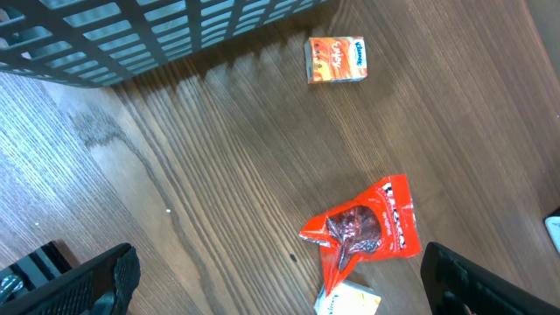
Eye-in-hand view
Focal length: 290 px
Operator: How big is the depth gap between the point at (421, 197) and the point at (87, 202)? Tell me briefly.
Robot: Close to 91 mm.
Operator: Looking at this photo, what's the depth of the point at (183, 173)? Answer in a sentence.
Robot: It's roughly 340 mm from the lens.
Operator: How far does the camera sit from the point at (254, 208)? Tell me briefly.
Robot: Depth: 358 mm.
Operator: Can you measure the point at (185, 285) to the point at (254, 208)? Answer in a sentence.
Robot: The distance is about 123 mm.
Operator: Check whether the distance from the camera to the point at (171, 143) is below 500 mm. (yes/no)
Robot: Yes
